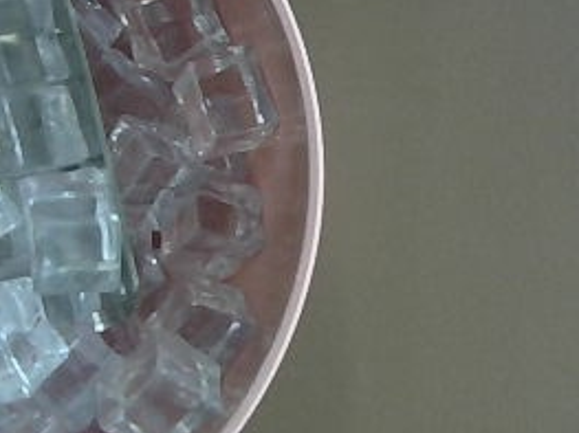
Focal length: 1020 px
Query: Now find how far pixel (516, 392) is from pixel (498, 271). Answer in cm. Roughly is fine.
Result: 4 cm.
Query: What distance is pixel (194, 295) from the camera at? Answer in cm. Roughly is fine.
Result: 27 cm.
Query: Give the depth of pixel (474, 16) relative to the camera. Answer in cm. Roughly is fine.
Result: 32 cm.
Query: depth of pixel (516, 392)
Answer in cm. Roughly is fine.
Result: 32 cm.
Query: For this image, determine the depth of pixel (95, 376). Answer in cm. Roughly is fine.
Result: 25 cm.
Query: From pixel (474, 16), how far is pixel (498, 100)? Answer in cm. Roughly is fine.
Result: 3 cm.
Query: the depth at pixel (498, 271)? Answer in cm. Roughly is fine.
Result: 32 cm.
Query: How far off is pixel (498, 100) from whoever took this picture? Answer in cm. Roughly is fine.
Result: 32 cm.
